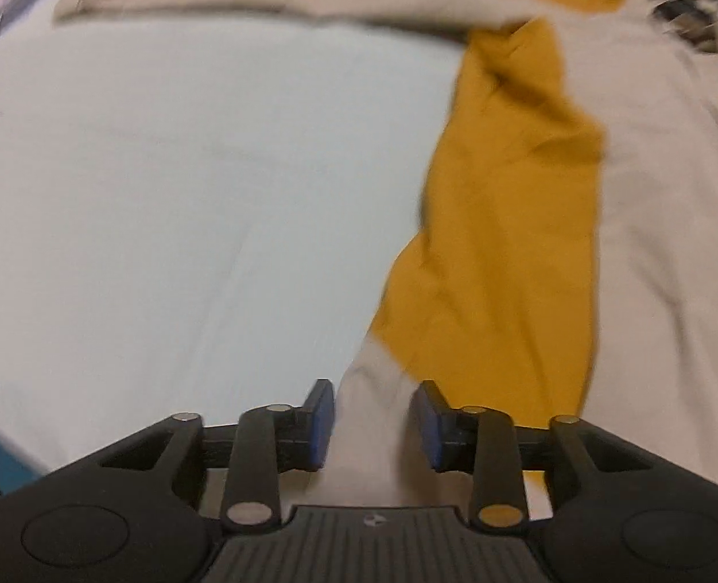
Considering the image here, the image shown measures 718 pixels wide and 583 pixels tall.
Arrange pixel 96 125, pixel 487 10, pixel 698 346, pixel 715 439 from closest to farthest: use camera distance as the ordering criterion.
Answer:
pixel 715 439 → pixel 698 346 → pixel 96 125 → pixel 487 10

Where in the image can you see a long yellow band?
(505, 224)

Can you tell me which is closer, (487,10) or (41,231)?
(41,231)

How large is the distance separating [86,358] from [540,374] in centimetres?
20.0

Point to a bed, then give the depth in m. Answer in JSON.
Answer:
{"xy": [160, 189], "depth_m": 0.208}

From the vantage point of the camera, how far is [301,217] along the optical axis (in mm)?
205

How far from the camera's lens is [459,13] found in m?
0.284

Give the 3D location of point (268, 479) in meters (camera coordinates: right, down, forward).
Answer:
(-0.017, 0.034, 0.072)

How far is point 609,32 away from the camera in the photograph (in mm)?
323

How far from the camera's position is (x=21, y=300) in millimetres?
171

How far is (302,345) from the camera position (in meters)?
0.175

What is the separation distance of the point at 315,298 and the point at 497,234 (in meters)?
0.088

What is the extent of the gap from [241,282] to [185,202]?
58mm

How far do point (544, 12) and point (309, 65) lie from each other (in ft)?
0.774

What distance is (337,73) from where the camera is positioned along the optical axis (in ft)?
0.855

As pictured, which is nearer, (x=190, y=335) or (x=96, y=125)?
(x=190, y=335)

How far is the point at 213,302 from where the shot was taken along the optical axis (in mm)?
181

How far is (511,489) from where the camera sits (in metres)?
0.066

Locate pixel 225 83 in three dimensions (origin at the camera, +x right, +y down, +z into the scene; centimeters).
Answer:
(-9.0, -13.7, 25.0)
